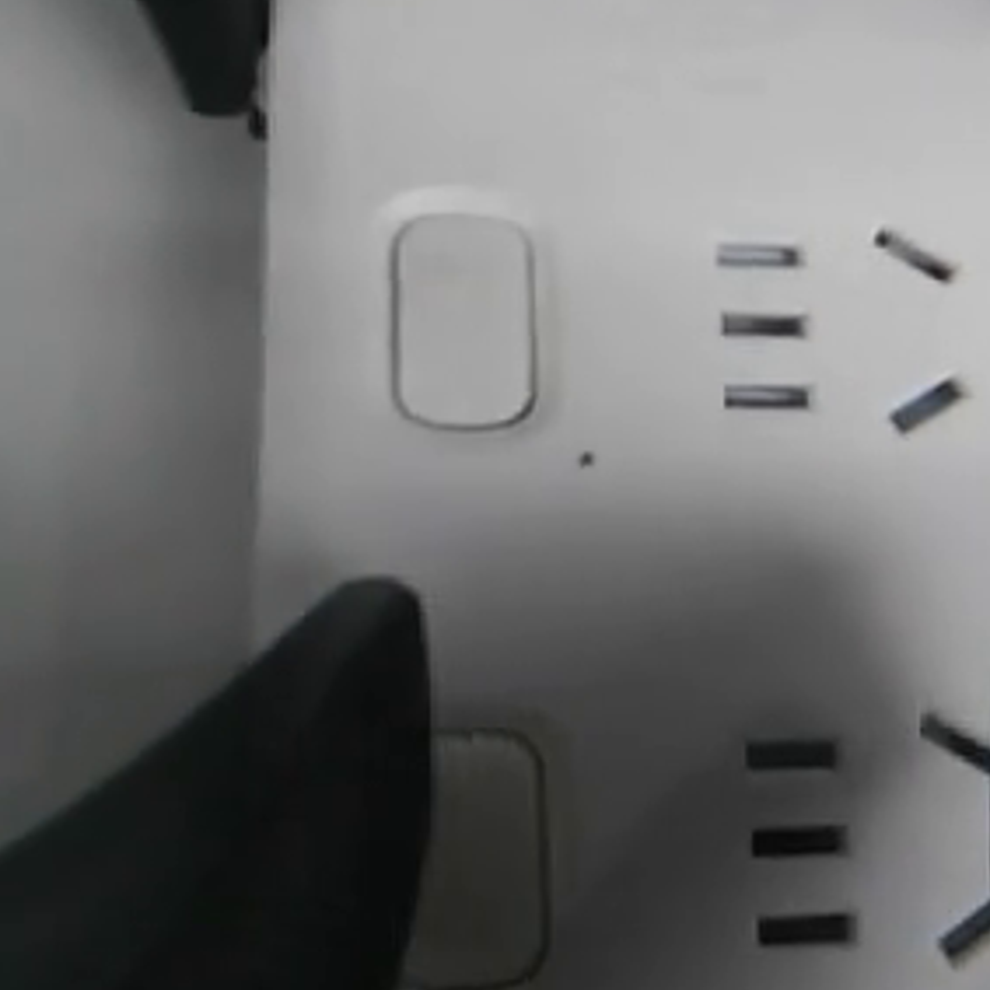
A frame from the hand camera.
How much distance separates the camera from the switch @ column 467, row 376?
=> 14.1 centimeters.
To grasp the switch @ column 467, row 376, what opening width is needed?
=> 1.1 centimeters.
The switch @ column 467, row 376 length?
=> 1.8 centimeters.
